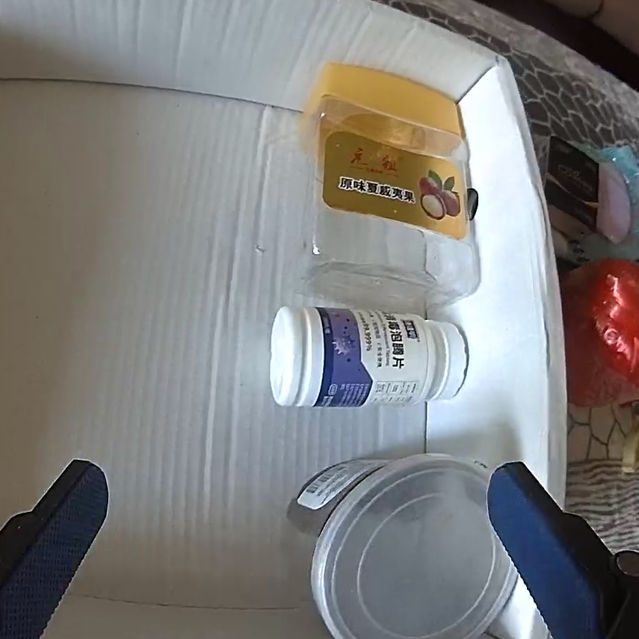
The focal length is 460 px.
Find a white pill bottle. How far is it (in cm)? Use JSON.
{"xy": [330, 356], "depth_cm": 21.8}
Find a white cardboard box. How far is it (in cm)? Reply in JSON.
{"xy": [65, 208], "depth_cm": 23.9}
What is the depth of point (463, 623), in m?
0.160
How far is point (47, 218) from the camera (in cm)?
23.5
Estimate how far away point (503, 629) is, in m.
0.172
